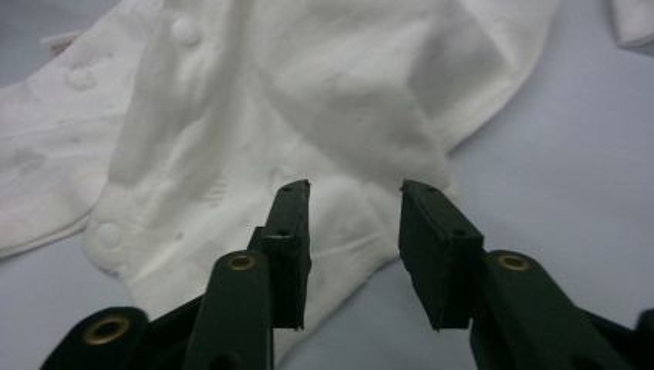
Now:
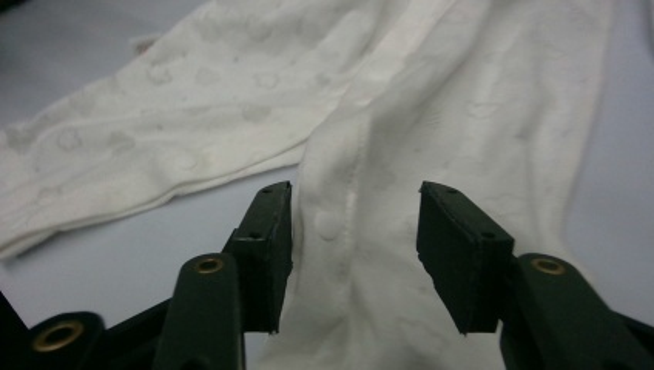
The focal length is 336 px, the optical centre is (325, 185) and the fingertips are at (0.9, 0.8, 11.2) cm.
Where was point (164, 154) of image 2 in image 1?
[79, 172]
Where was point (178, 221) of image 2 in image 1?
[93, 251]
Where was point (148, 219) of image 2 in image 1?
[59, 251]
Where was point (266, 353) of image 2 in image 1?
out of view
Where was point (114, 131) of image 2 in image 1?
[21, 148]
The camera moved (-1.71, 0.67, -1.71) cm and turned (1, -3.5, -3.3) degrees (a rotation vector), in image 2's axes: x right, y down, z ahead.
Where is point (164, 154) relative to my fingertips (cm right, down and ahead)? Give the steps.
In image 1: (79, 172)
Lens distortion: small
Without the rotation = (79, 172) rotated by (-1, 3.5, 3.3) degrees = (110, 165)
Parallax in x = 110 - 164 = -54 px
Pixels from centre = 110 - 325 = -215 px
Depth = (focal length * move right - pixels from centre * move ahead) / parallax = (336 * (-1.71) - (-215) * (-1.71)) / (-54) = (-574.56 - 367.65) / (-54) = -942.21 / (-54) = 17.4 cm
Right of the camera = (x - centre x) * depth / focal length = (164 - 325) * 17.4 / 336 = -8.3 cm
Down from the camera = (y - centre y) * depth / focal length = (154 - 185) * 17.4 / 336 = -1.6 cm
From the fingertips = (right, down, depth) - fingertips = (-8.3, -1.6, 17.4) - (0.9, 0.8, 11.2) = (-9.2, -2.4, 6.2) cm
If I closed now, would that point be between the fingertips? no
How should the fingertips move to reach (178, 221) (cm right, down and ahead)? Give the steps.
In image 1: (93, 251)
Lens distortion: small
Without the rotation = (93, 251) rotated by (-1, 3.5, 3.3) degrees = (118, 242)
Parallax in x = 118 - 178 = -60 px
Pixels from centre = 118 - 325 = -207 px
Depth = (focal length * move right - pixels from centre * move ahead) / parallax = (336 * (-1.71) - (-207) * (-1.71)) / (-60) = (-574.56 - 353.97) / (-60) = -928.53 / (-60) = 15.5 cm
Right of the camera = (x - centre x) * depth / focal length = (178 - 325) * 15.5 / 336 = -6.8 cm
Down from the camera = (y - centre y) * depth / focal length = (221 - 185) * 15.5 / 336 = 1.7 cm
From the fingertips = (right, down, depth) - fingertips = (-6.8, 1.7, 15.5) - (0.9, 0.8, 11.2) = (-7.7, 0.9, 4.3) cm
If I closed now, would that point be between the fingertips? no
